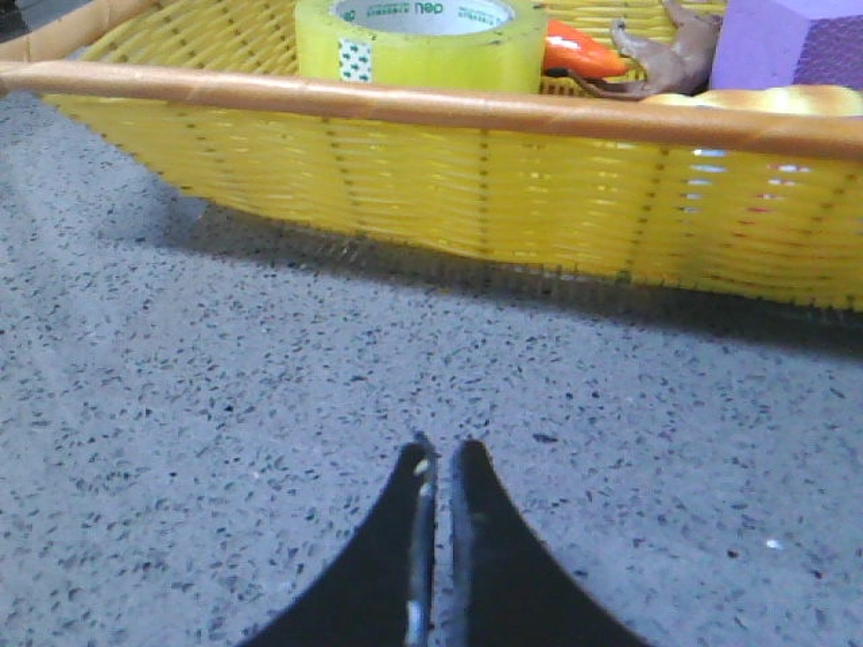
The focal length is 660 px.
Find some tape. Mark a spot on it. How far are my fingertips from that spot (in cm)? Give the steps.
Where the fingertips would meet: at (440, 488), depth ≈ 11.7 cm
Tape: at (433, 43), depth ≈ 25.2 cm
Ahead = object depth - fingertip depth = 25.2 - 11.7 = 13.5 cm
Right of the fingertips ≈ -0.2 cm
Down from the fingertips ≈ -13.3 cm
Total distance = √(ahead² + right² + down²) = √(13.5² + (-0.2)² + (-13.3)²) = 19.0 cm
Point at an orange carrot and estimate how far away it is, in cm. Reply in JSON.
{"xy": [571, 50], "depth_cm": 33.9}
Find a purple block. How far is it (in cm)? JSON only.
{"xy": [777, 43], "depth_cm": 28.5}
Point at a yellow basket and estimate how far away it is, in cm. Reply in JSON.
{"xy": [720, 201], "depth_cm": 17.4}
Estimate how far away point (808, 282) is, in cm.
19.8
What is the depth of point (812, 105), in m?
0.232
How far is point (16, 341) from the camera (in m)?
0.204
